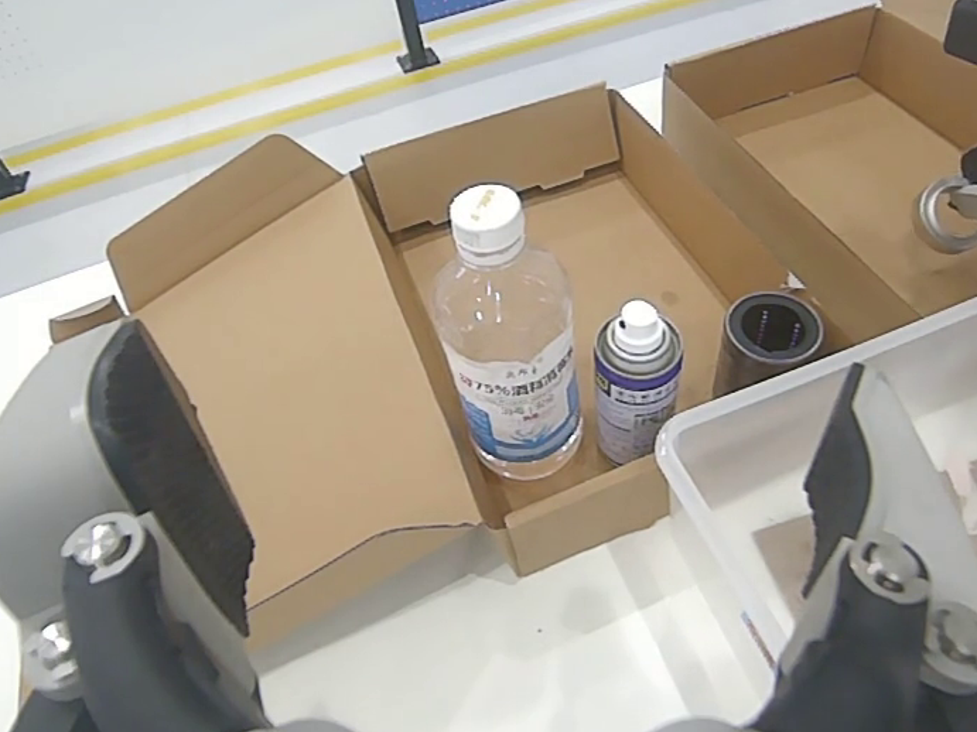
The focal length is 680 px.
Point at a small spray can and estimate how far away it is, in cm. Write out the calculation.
Pixel: (638, 351)
Endpoints: (595, 383), (678, 380)
Apparent span = sqrt((678 - 595)^2 + (383 - 380)^2) = 83 px
Real span: about 4.1 cm
Distance = focal length * real span / apparent span = 680 * 4.1 / 83 = 33.6 cm
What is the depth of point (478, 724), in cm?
32.1
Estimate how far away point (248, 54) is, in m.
2.271
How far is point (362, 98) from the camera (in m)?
2.248
